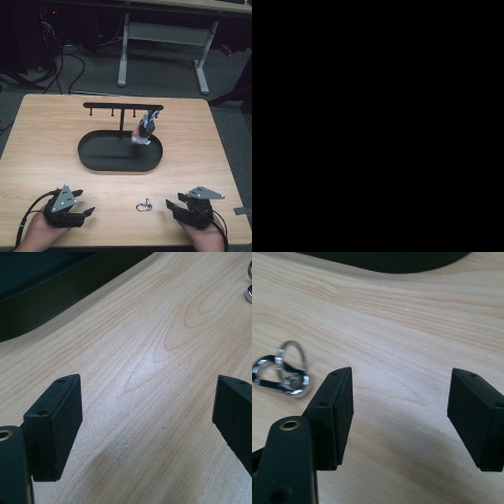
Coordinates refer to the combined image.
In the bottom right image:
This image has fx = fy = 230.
how far apart the carabiner at column 282, row 375 and the surface at column 333, row 457
a. 0.149 m
b. 0.060 m
c. 0.094 m
Answer: c.
Kindly provide the distance between the surface at column 502, row 379 and the surface at column 377, row 483.
a. 0.092 m
b. 0.059 m
Answer: a.
Do you think the surface at column 446, row 490 or the carabiner at column 282, row 375 is closer to the camera?
a. the carabiner at column 282, row 375
b. the surface at column 446, row 490
Answer: b.
